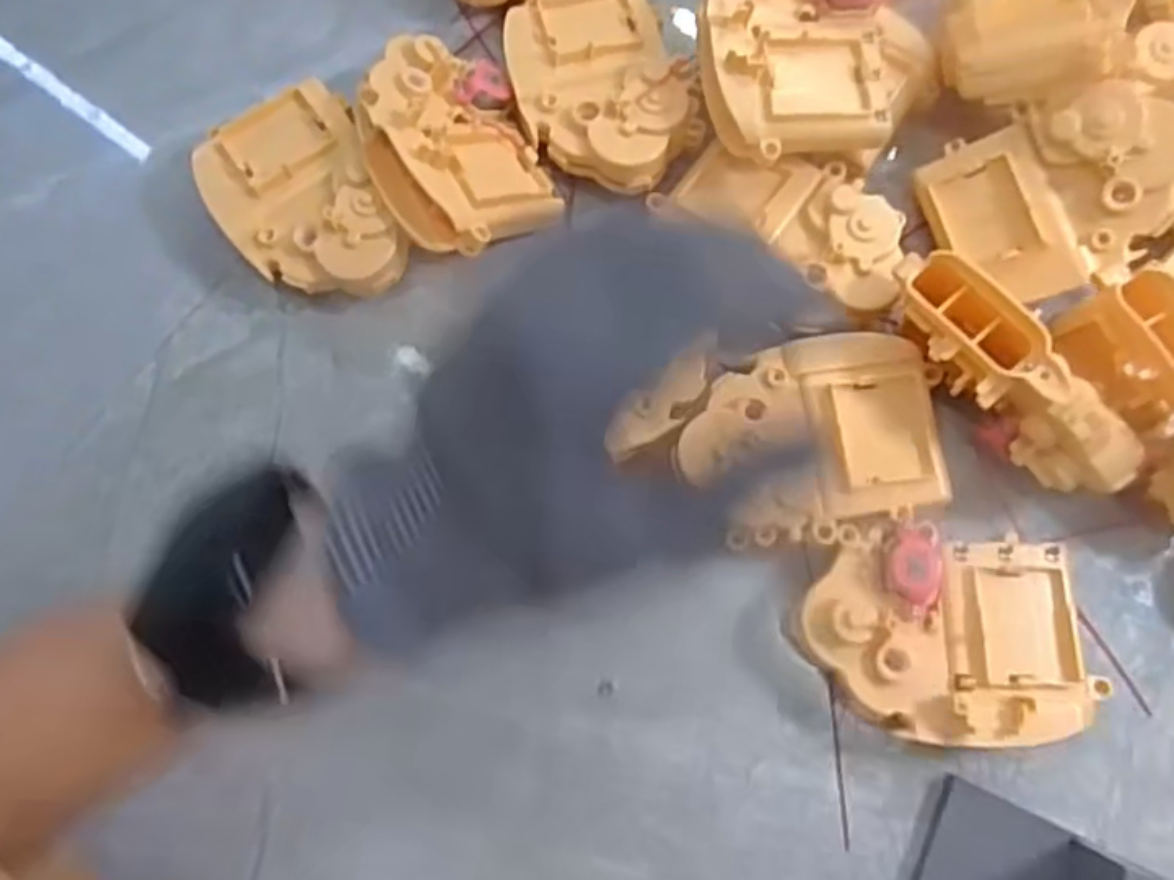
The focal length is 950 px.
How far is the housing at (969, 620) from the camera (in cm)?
34.1
